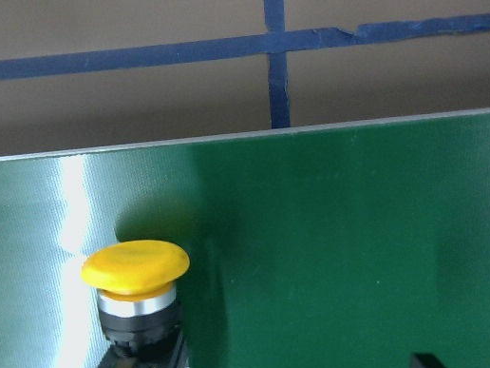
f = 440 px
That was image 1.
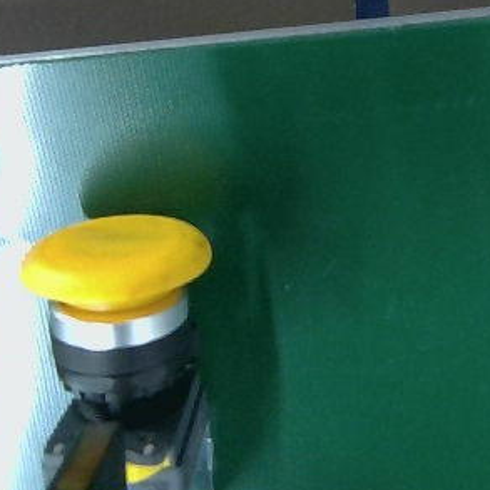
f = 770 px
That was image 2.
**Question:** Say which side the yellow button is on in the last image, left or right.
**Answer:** Left.

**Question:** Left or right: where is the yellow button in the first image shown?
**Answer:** Left.

